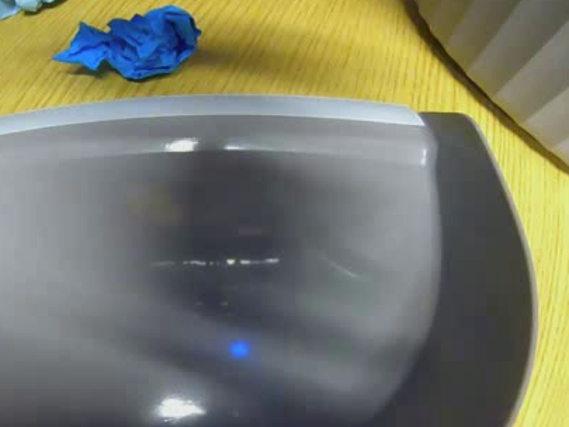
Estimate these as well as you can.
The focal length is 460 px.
**Q: distance between the grey dustpan @ (179, 312) and the dark blue paper wad @ (132, 45)?
A: 12 centimeters B: 7 centimeters C: 19 centimeters**
A: 12 centimeters

**From where this photo was taken, how far away is the spot at (120, 334)?
A: 8 centimeters B: 22 centimeters C: 4 centimeters D: 13 centimeters**
D: 13 centimeters

**what's the real distance the spot at (464, 354) to the spot at (263, 264)
A: 1 centimeter B: 7 centimeters C: 2 centimeters D: 4 centimeters**
B: 7 centimeters

**distance camera the grey dustpan @ (179, 312)
A: 6 centimeters B: 3 centimeters C: 14 centimeters**
C: 14 centimeters

